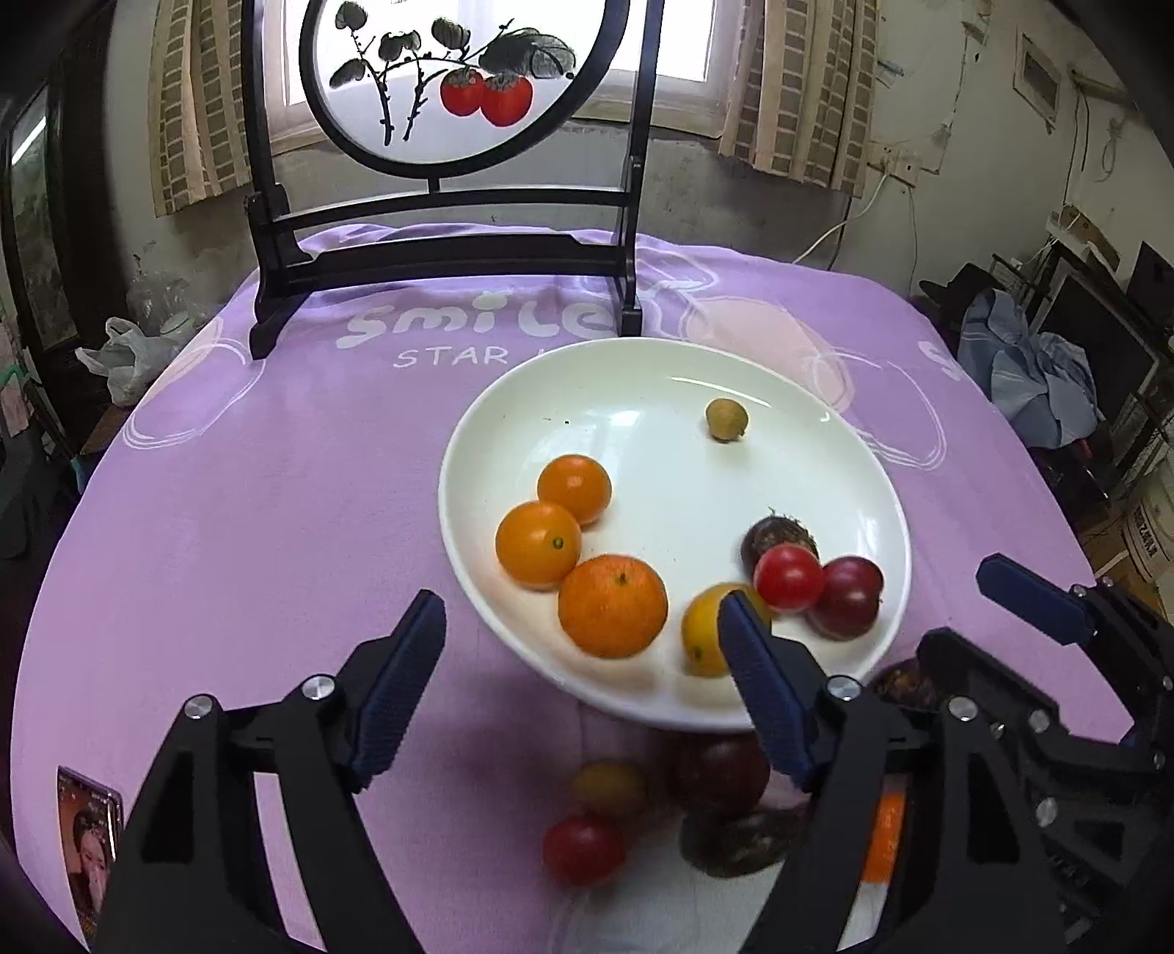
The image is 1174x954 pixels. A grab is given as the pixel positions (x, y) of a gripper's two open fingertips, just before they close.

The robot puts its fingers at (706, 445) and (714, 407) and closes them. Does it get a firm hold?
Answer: Yes

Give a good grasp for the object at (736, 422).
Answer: [[679, 414], [765, 448]]

